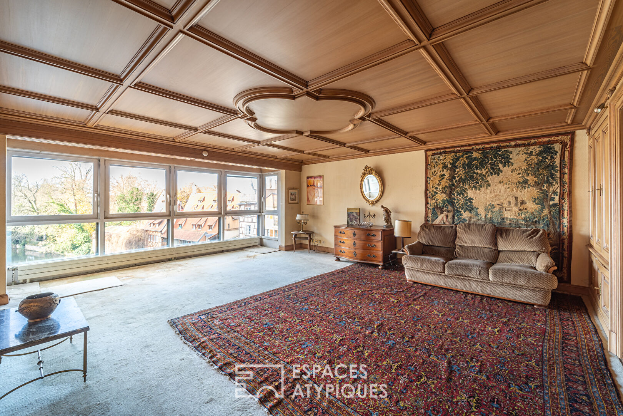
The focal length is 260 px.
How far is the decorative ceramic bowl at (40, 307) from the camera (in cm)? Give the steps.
Opposite edges: (16, 311), (60, 300)
Physical span ≈ 33.9 cm
Span in the image = sqrt((60 - 16)^2 + (311 - 300)^2) = 45 px
Distance = focal length * physical span / span in the image = 260 * 33.9 / 45 = 195.9 cm
